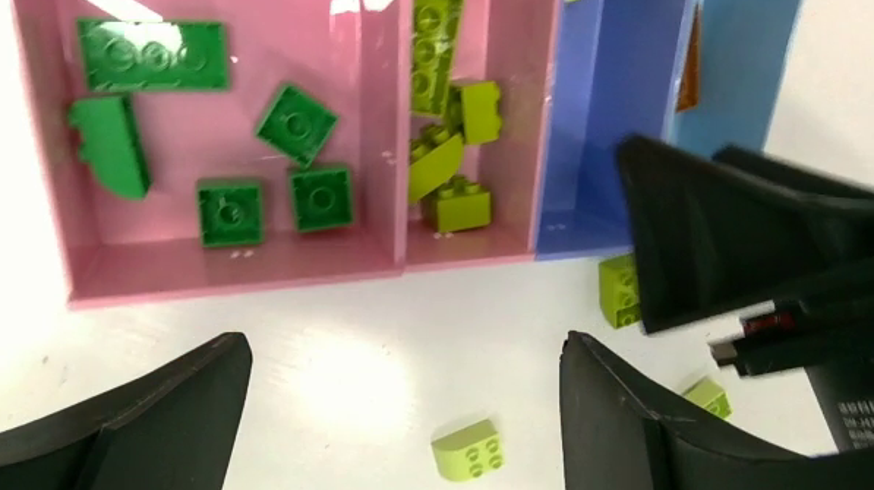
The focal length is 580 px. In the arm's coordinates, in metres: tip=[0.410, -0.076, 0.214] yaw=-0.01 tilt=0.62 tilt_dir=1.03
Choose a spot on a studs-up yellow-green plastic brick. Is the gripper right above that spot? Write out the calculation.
Studs-up yellow-green plastic brick: pixel (469, 454)
Going straight down, the gripper lands at: (278, 198)
Offset right in the picture ≈ 0.122 m
Offset up in the picture ≈ -0.193 m
Picture right, in the arm's axes = (cos(yaw), sin(yaw)) = (cos(-0.01), sin(-0.01)) = (1.000, -0.010)
Picture up, in the arm's axes = (-sin(yaw), cos(yaw)) = (0.010, 1.000)
Move = offset right × picture right + offset up × picture up = 0.122 × (1.000, -0.010) + (-0.193) × (0.010, 1.000) = (0.120, -0.194) m
Target = tip + move = (0.410, -0.076) + (0.120, -0.194) = (0.530, -0.270) m
Length of the move = √(0.120² + (-0.194)²) = 0.228 m
Lined up (within 0.02 m)? 0.228 ≥ 0.02, so no
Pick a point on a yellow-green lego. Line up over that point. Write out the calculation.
Yellow-green lego: pixel (437, 154)
Going straight down, the gripper lands at: (278, 198)
Offset right in the picture ≈ 0.082 m
Offset up in the picture ≈ 0.026 m
Picture right, in the arm's axes = (cos(yaw), sin(yaw)) = (cos(-0.01), sin(-0.01)) = (1.000, -0.010)
Picture up, in the arm's axes = (-sin(yaw), cos(yaw)) = (0.010, 1.000)
Move = offset right × picture right + offset up × picture up = 0.082 × (1.000, -0.010) + 0.026 × (0.010, 1.000) = (0.082, 0.025) m
Target = tip + move = (0.410, -0.076) + (0.082, 0.025) = (0.492, -0.051) m
Length of the move = √(0.082² + 0.025²) = 0.086 m
Lined up to begin with (within 0.02 m)? 0.086 ≥ 0.02, so no
